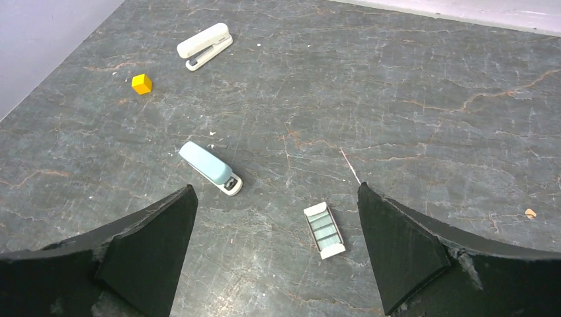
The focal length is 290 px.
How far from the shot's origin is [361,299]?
31.4 cm

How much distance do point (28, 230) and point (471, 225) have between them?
649 millimetres

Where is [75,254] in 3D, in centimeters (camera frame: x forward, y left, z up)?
(6.3, 4.5, -2.1)

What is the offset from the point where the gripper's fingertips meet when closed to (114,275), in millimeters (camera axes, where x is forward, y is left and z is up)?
(-74, 42, -14)

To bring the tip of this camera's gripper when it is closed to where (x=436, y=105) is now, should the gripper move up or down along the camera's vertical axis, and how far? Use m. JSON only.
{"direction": "up", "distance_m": 0.093}

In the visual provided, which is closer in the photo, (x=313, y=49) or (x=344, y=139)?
(x=344, y=139)

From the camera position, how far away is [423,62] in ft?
1.438

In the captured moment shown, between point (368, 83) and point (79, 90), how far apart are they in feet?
1.951

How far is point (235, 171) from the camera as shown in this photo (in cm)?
42.8

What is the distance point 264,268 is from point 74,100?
548 mm

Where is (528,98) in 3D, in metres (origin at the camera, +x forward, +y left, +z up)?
(0.374, -0.330, 0.080)

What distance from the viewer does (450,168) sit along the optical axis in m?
0.357

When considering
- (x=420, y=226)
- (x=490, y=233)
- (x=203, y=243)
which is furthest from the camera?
(x=203, y=243)

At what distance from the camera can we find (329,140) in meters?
0.414

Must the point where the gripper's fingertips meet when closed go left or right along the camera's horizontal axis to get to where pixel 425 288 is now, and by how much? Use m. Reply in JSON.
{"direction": "right", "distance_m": 0.043}

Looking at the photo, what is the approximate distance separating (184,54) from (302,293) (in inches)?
17.39

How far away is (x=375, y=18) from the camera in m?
0.505

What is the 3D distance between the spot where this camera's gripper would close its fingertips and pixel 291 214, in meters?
0.235

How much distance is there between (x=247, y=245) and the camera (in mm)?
371

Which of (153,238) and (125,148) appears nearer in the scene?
(153,238)

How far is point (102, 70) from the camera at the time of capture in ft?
2.045

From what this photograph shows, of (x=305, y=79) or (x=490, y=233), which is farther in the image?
(x=305, y=79)

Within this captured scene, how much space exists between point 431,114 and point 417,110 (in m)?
0.019

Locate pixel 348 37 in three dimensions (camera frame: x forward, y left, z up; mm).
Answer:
(499, -121, 214)

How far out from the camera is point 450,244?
7.4 cm

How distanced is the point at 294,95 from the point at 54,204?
0.445m

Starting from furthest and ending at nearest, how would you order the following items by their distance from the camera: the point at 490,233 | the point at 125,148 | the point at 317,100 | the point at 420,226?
the point at 125,148
the point at 317,100
the point at 490,233
the point at 420,226
